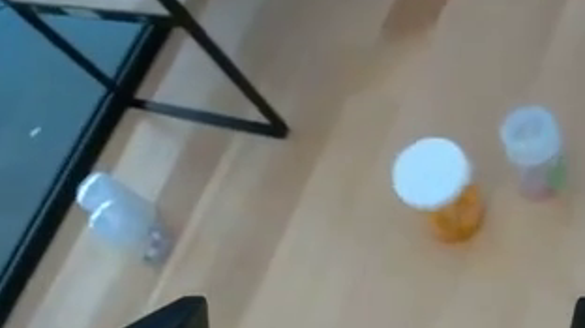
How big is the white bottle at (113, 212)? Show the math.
True size ~ 8.5 cm
Edge pixels: (79, 190), (169, 248)
Size in the image = sqrt((169 - 79)**2 + (248 - 190)**2) = 107 px
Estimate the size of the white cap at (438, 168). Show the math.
True size ~ 4.5 cm
Edge pixels: (398, 193), (464, 153)
Size in the image = sqrt((464 - 398)**2 + (193 - 153)**2) = 77 px
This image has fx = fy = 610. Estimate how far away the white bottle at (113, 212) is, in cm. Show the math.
Depth = focal length * true size / size in the image = 610 * 8.5 / 107 = 48.5 cm
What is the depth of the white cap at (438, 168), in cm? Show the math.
Depth = focal length * true size / size in the image = 610 * 4.5 / 77 = 35.6 cm
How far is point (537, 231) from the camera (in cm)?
38.5
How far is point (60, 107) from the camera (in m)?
2.179
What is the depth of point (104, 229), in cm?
46.8
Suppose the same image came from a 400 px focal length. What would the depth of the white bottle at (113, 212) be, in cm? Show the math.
Depth = focal length * true size / size in the image = 400 * 8.5 / 107 = 31.8 cm
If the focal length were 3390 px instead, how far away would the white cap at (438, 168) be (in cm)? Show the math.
Depth = focal length * true size / size in the image = 3390 * 4.5 / 77 = 198.1 cm
